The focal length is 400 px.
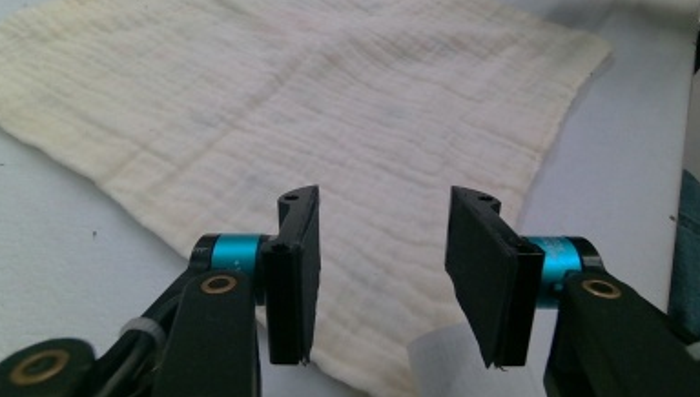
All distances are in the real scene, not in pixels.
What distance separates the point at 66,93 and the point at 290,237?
19.0 cm

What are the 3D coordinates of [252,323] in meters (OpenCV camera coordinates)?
(-0.015, 0.019, 0.060)

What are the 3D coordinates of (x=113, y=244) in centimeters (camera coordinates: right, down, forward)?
(-9.1, 1.8, 15.0)

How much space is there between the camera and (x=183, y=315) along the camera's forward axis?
0.062 metres

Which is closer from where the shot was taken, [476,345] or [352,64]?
[476,345]

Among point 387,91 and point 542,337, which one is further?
point 387,91

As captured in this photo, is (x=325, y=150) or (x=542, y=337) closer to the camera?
(x=542, y=337)

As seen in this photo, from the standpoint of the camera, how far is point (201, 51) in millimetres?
234

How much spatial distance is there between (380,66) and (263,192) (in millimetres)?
119

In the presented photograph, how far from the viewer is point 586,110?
0.783ft

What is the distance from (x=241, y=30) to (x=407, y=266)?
189 millimetres

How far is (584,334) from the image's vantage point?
0.060m

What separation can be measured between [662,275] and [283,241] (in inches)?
6.94

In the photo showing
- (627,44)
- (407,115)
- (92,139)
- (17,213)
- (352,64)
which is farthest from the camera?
(627,44)

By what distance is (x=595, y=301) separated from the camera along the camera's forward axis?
65 mm

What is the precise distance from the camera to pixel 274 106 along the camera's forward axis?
21.0 cm

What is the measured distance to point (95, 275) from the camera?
14.2 cm

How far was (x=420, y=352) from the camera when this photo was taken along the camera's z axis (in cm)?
13.8

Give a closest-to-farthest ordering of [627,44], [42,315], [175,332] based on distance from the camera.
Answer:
[175,332] < [42,315] < [627,44]

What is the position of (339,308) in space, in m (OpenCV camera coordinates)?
(-0.004, 0.040, 0.145)

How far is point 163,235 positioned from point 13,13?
20.0 cm

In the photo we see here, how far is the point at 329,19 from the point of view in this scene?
273mm

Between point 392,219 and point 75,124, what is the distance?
157 mm
